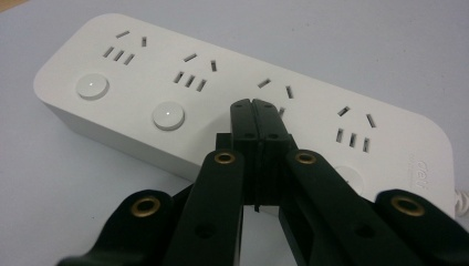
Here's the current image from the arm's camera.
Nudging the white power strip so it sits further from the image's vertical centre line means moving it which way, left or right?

left

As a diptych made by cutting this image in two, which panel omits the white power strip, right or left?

right

